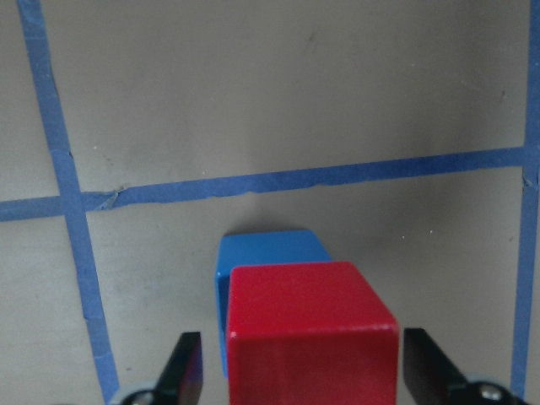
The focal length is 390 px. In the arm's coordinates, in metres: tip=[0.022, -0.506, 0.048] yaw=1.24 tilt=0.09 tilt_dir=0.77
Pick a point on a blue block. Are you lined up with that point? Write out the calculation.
Blue block: pixel (289, 246)
Where the gripper would land: (286, 296)
Gap right in the image ≈ -0.001 m
Gap up in the image ≈ 0.034 m
Image right, in the arm's axes = (cos(yaw), sin(yaw)) = (cos(1.24), sin(1.24)) = (0.325, 0.946)
Image up, in the arm's axes = (-sin(yaw), cos(yaw)) = (-0.946, 0.325)
Move = gap right × image right + gap up × image up = -0.001 × (0.325, 0.946) + 0.034 × (-0.946, 0.325) = (-0.032, 0.010) m
Goal = tip + move = (0.022, -0.506) + (-0.032, 0.010) = (-0.010, -0.496) m
Length of the move = √((-0.032)² + 0.010²) = 0.034 m
Lined up (within 0.02 m)? 0.034 ≥ 0.02, so no
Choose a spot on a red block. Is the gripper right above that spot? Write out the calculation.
Red block: pixel (314, 337)
Where the gripper would land: (286, 296)
Gap right in the image ≈ -0.003 m
Gap up in the image ≈ 0.028 m (as if seen from straight overhead; perspective puts the point's pixel below the landing spot)
Image right, in the arm's axes = (cos(yaw), sin(yaw)) = (cos(1.24), sin(1.24)) = (0.325, 0.946)
Image up, in the arm's axes = (-sin(yaw), cos(yaw)) = (-0.946, 0.325)
Move = gap right × image right + gap up × image up = -0.003 × (0.325, 0.946) + 0.028 × (-0.946, 0.325) = (-0.027, 0.006) m
Goal = tip + move = (0.022, -0.506) + (-0.027, 0.006) = (-0.005, -0.500) m
Length of the move = √((-0.027)² + 0.006²) = 0.028 m
Lined up (within 0.02 m)? 0.028 ≥ 0.02, so no
